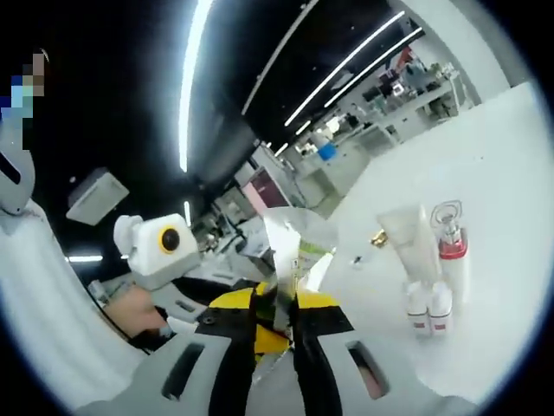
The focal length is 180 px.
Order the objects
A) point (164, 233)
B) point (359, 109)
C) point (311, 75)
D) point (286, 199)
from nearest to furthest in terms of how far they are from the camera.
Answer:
point (164, 233) < point (286, 199) < point (311, 75) < point (359, 109)

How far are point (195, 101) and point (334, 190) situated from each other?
3.099 meters

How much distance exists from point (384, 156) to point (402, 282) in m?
0.983

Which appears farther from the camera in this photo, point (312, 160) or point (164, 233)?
point (312, 160)

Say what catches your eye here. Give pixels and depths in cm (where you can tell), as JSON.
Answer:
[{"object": "pale tube", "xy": [404, 246], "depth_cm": 17.2}, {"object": "white table", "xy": [503, 217]}, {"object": "red collar", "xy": [451, 251]}]

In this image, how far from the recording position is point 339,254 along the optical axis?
521 millimetres

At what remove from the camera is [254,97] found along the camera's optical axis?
3.246 meters

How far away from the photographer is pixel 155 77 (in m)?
1.414

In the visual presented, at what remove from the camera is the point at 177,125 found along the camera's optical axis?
94.61 inches

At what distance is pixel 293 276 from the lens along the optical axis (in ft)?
0.313

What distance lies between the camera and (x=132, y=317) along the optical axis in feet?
0.477

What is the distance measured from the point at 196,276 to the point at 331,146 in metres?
3.366

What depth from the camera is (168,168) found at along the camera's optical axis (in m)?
3.147

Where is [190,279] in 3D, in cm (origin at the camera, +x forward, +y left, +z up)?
(16.6, 8.6, -7.2)

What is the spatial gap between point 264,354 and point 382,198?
2.176 ft

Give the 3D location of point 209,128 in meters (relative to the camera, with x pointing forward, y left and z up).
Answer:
(0.727, 0.288, 0.360)

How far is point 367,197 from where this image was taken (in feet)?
2.343

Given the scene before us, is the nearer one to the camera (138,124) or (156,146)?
(138,124)
